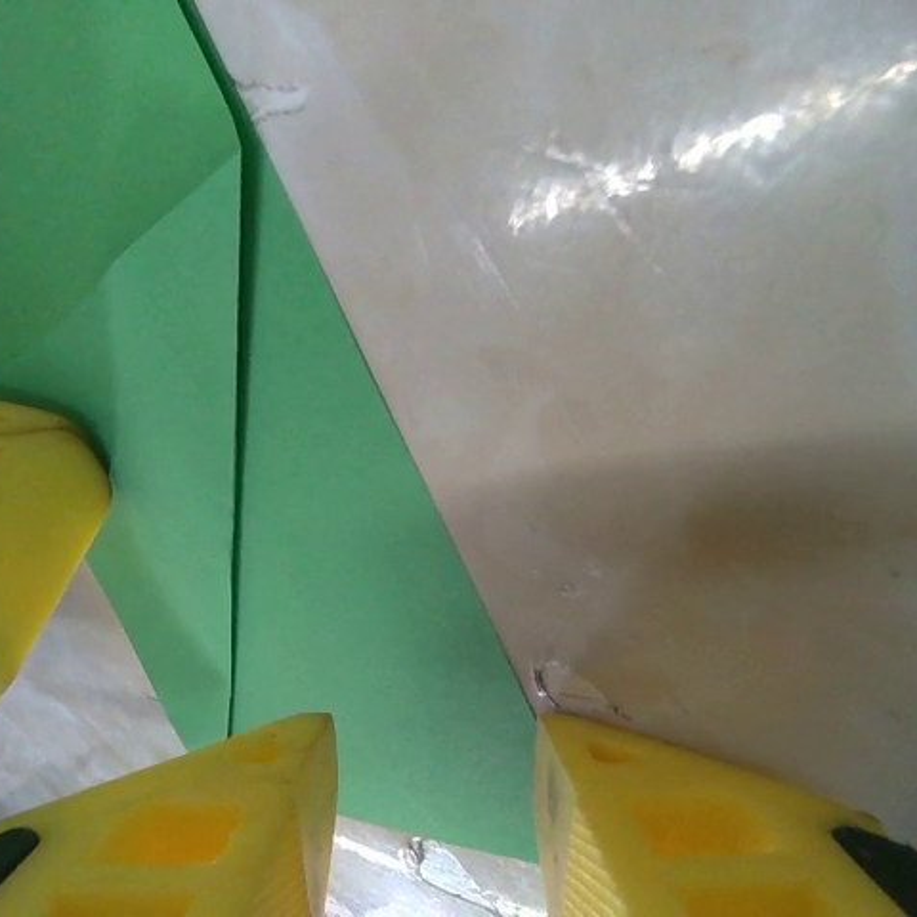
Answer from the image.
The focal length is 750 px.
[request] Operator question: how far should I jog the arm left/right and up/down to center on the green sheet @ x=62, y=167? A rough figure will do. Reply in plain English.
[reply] The lateral and vertical move bringing the gripper in line with the green sheet @ x=62, y=167 is 49 mm left and 65 mm up.
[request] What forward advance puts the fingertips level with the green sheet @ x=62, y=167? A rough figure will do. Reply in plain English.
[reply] Projected onto the approach axis, the distance from the fingertips to the green sheet @ x=62, y=167 comes to 38 mm.
